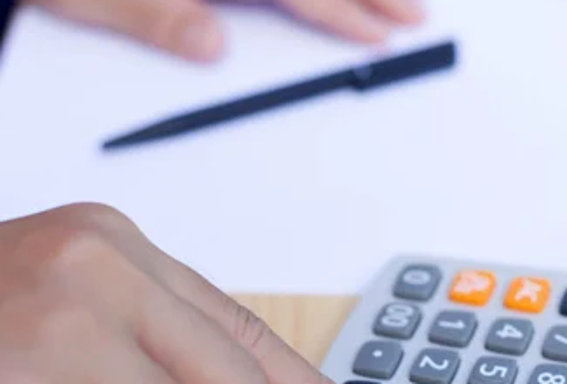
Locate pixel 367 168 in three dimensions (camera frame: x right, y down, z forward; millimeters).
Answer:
(36, -10, 540)

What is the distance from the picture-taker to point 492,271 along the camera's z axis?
0.45m

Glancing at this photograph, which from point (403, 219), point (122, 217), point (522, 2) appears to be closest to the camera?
point (122, 217)

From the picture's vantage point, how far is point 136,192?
1.74 ft

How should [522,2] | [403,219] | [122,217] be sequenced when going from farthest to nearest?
1. [522,2]
2. [403,219]
3. [122,217]

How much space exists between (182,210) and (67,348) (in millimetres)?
167

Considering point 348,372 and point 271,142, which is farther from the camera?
point 271,142

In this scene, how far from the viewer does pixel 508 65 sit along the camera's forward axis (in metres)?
0.60

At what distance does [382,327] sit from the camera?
0.43 meters

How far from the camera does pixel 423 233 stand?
0.50m

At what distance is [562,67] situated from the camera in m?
0.60

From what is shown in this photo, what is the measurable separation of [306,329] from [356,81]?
167mm

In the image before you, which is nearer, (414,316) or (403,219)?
(414,316)

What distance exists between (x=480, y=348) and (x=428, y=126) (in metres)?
0.17

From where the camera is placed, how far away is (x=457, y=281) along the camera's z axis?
17.5 inches

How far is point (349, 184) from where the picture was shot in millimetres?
532

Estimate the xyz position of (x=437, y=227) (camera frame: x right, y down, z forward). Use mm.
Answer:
(62, 14, 504)

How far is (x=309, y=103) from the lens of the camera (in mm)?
583

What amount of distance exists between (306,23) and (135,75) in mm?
97

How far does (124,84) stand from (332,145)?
0.11 m

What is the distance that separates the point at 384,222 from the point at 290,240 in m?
0.04

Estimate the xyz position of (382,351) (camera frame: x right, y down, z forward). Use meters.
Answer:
(0.03, 0.05, 0.42)

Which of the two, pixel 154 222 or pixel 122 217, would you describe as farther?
pixel 154 222
